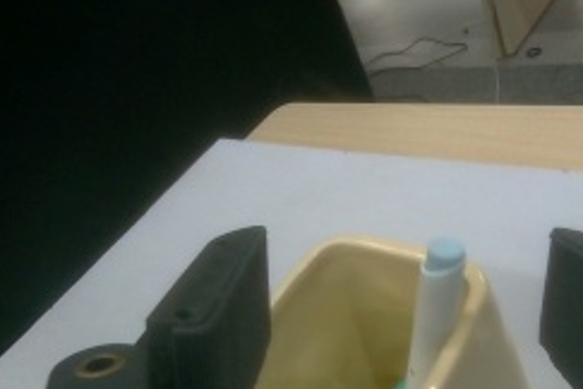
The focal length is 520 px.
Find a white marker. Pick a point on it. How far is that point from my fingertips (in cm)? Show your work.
Where the fingertips would meet: pixel (400, 258), depth ≈ 11.2 cm
White marker: pixel (442, 270), depth ≈ 14.5 cm
Forward = object depth - fingertip depth = 14.5 - 11.2 = 3.3 cm
Right of the fingertips ≈ 1.4 cm
Down from the fingertips ≈ 0.5 cm
Distance = sqrt(forward^2 + right^2 + down^2) = sqrt(3.3^2 + 1.4^2 + 0.5^2) = 3.6 cm
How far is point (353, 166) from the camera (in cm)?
45.2
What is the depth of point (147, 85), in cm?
117.1
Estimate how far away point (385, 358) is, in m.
0.25
